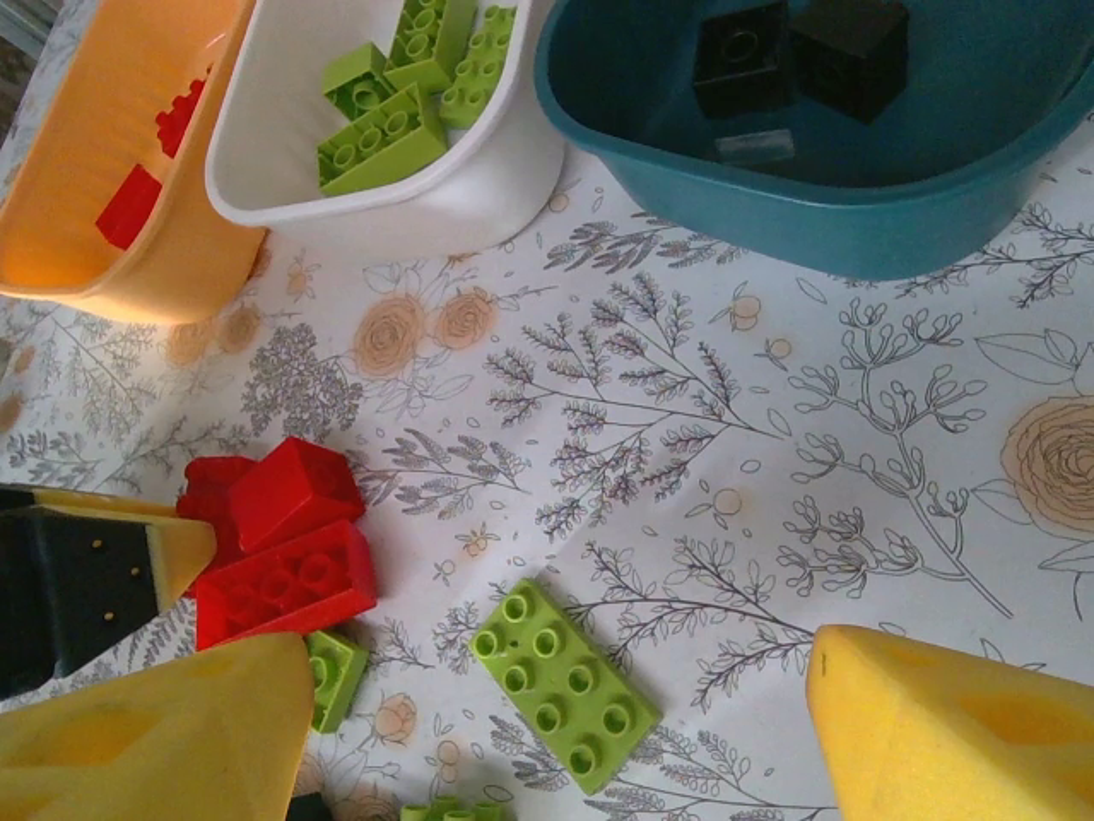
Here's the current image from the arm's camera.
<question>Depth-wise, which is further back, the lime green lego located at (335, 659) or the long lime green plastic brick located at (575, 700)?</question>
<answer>That would be the lime green lego.</answer>
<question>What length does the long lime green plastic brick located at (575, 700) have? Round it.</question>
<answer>6 cm or so.</answer>
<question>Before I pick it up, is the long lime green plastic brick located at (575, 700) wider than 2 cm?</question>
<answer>Yes</answer>
